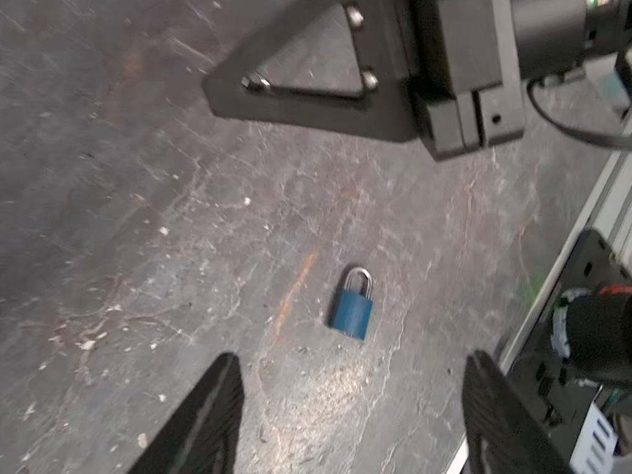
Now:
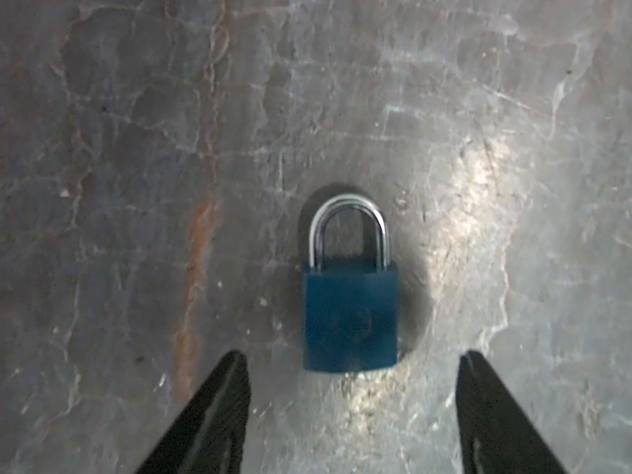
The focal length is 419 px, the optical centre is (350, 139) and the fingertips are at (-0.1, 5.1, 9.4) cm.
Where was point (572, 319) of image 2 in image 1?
[422, 355]
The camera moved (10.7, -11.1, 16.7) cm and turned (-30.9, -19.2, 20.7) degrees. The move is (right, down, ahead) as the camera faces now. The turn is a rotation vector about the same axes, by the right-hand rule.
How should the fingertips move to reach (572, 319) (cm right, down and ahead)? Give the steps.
Same point in image 1: (422, 355)
Lens distortion: small, but non-square pixels can throw off triangulation
Estimated depth ≈ 11.9 cm
Right of the camera ≈ 6.3 cm
Down from the camera ≈ 4.8 cm
Offset = (right, down, depth) - fingertips = (6.3, 4.8, 11.9) - (-0.1, 5.1, 9.4) = (6.4, -0.3, 2.5) cm
If I closed now, would that point be between the fingertips? no
